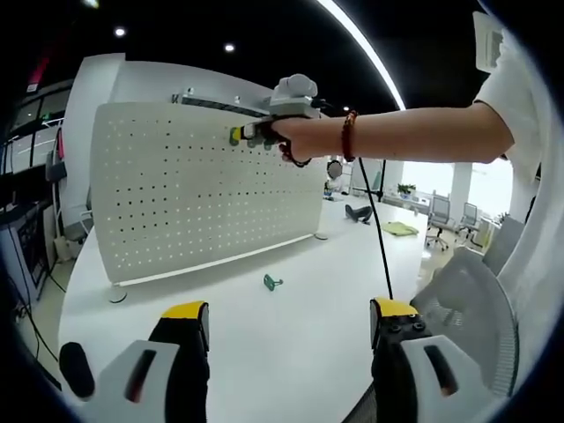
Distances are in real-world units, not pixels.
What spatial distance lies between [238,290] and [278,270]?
130 mm

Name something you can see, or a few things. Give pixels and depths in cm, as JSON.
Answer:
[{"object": "white table", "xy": [291, 325], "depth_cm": 28.2}, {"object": "white pegboard", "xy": [199, 189], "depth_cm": 36.8}, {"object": "loose green hook", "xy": [270, 282], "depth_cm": 37.9}]

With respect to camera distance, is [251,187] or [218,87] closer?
[251,187]

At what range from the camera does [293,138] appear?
256 mm

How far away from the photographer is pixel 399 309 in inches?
3.16

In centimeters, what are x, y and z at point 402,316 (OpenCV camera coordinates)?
(6.0, 5.2, 7.3)

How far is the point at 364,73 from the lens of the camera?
8.074 ft

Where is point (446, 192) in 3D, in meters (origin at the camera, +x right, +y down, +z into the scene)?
(4.587, -0.674, 3.860)

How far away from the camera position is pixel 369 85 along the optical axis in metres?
2.834

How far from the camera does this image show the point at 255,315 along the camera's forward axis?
296 millimetres

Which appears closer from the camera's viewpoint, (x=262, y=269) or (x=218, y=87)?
(x=262, y=269)

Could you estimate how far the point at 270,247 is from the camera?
58.0cm

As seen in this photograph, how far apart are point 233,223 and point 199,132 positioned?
234mm

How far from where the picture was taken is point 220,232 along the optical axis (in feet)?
1.427

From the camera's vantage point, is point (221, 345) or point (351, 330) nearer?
point (221, 345)

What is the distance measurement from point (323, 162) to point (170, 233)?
0.553m

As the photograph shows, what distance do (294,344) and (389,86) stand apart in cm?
335.4

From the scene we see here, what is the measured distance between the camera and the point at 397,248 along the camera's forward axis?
0.667 m
